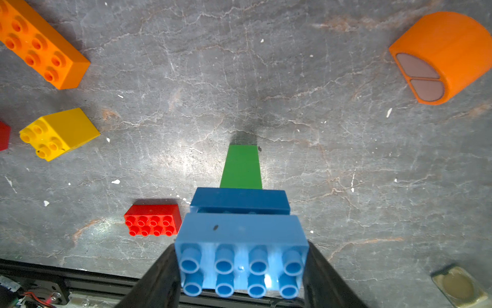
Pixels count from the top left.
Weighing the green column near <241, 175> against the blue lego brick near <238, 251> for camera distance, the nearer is the blue lego brick.
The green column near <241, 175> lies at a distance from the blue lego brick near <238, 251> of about 0.065 meters.
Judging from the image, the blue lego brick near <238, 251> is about 0.062 meters long.
